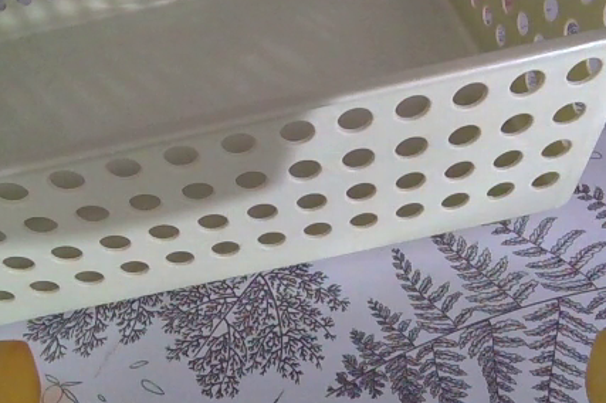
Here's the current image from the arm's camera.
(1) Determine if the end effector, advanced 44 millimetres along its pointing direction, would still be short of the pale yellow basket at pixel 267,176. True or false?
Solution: True.
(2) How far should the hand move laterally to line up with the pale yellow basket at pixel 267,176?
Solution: For the pale yellow basket at pixel 267,176: 1.1 centimetres to the left.
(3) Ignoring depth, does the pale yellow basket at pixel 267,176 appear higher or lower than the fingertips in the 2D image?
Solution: In the 2D image, the pale yellow basket at pixel 267,176 appears higher than the fingertips.
